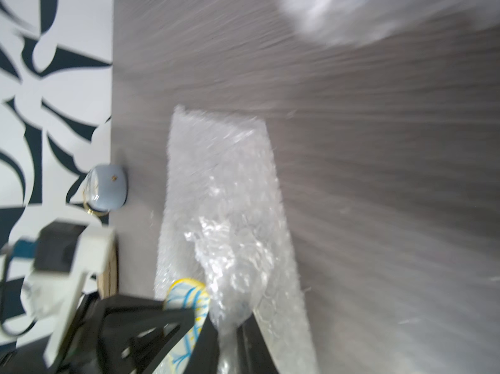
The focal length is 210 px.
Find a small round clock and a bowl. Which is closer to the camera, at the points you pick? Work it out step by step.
Small round clock: at (105, 189), depth ≈ 39.8 cm
Bowl: at (186, 294), depth ≈ 21.4 cm
Comparison: 21.4 < 39.8
Closer: bowl
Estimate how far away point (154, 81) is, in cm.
32.6
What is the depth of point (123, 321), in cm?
17.3
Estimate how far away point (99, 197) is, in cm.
39.7
